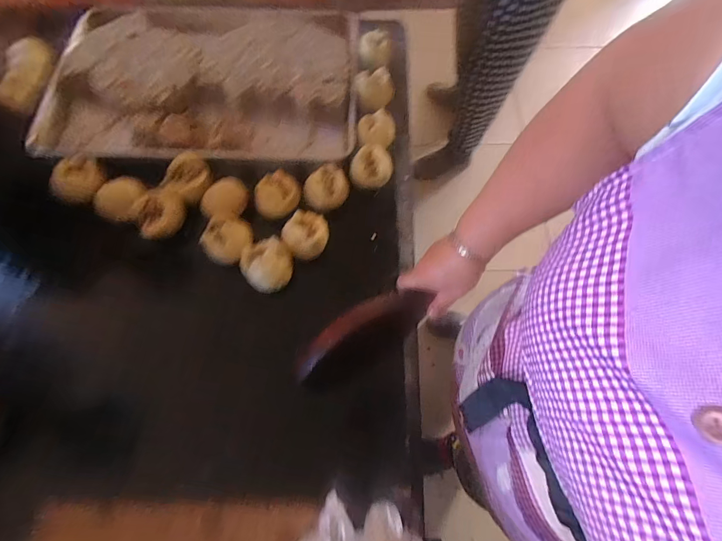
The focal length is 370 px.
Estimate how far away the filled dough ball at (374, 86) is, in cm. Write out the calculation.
Edges: (364, 70), (377, 110)
True span ≈ 8.7 cm
Span in pixels = √((377 - 364)² + (110 - 70)²) = 42 px
Depth = focal length · true span / span in pixels = 370 · 8.7 / 42 = 76.6 cm
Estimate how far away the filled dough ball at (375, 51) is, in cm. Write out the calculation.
Edges: (375, 28), (375, 69)
True span ≈ 8.6 cm
Span in pixels = 69 - 28 = 41 px
Depth = focal length · true span / span in pixels = 370 · 8.6 / 41 = 77.6 cm
